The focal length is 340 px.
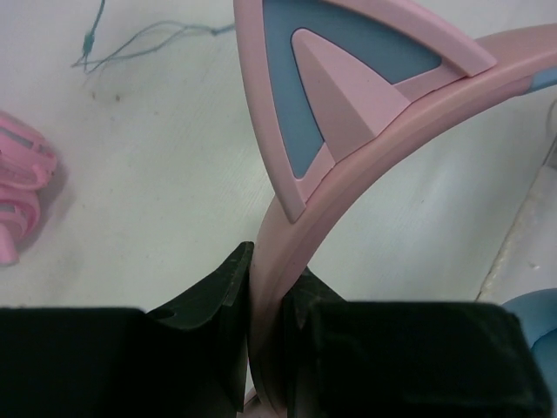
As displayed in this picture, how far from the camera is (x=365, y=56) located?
8.3 centimetres

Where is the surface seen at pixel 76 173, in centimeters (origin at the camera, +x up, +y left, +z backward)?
(4.5, 23.0, -37.8)

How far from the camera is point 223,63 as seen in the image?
1.313 ft

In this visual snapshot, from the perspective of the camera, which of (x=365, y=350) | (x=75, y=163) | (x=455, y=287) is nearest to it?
(x=365, y=350)

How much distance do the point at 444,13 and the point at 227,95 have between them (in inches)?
11.67

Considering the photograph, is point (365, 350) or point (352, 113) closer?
point (365, 350)

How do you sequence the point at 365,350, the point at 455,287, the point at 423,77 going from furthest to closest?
the point at 455,287, the point at 423,77, the point at 365,350

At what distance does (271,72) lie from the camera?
0.084m

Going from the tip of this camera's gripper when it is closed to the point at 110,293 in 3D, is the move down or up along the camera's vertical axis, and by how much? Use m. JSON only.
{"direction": "down", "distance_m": 0.073}

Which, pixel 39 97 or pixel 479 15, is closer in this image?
pixel 39 97

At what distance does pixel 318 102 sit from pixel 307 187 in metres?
0.022

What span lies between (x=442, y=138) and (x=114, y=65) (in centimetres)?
40.1

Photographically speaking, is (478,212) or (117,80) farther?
(478,212)

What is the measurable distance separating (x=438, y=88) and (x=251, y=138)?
0.330 m

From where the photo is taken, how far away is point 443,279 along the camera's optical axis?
0.407m

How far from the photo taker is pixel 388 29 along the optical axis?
80 mm

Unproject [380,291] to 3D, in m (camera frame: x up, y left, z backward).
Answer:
(-0.091, -0.118, -0.400)

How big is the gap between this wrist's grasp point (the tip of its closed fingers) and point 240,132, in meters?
0.275

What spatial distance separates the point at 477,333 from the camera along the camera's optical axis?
0.105ft

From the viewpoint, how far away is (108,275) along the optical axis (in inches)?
14.79

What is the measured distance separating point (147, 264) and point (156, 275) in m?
0.016

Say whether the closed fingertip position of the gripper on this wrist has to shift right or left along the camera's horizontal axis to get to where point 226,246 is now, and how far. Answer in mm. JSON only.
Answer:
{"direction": "left", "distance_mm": 56}

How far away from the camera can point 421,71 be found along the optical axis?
0.081 meters

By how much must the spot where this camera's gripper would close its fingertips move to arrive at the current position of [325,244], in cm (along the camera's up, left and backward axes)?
(-1.9, -5.8, -24.9)

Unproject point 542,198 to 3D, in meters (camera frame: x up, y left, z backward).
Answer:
(0.019, -0.326, -0.418)

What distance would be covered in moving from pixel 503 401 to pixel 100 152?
1.400 feet

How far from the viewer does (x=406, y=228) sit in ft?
1.335
